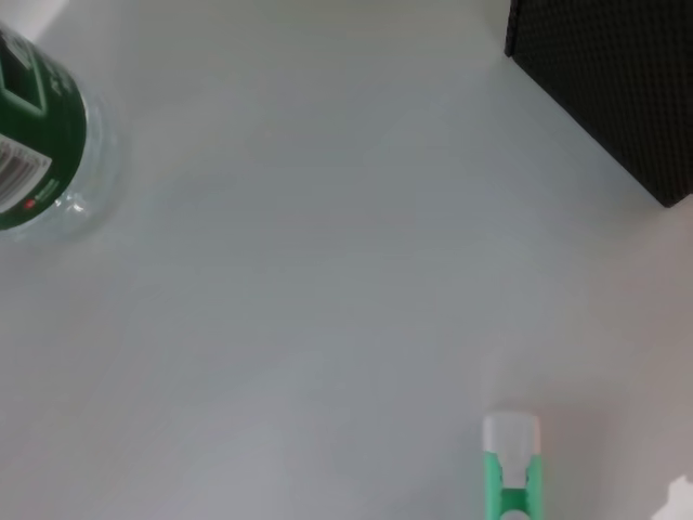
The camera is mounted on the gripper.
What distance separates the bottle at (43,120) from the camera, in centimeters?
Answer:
about 17.1 centimeters
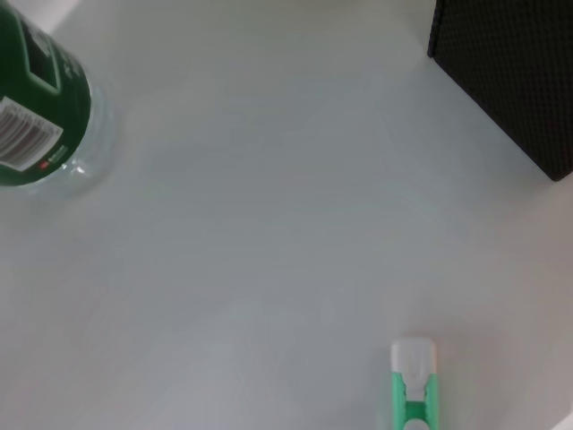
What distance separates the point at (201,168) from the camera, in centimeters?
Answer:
about 22.1 centimeters
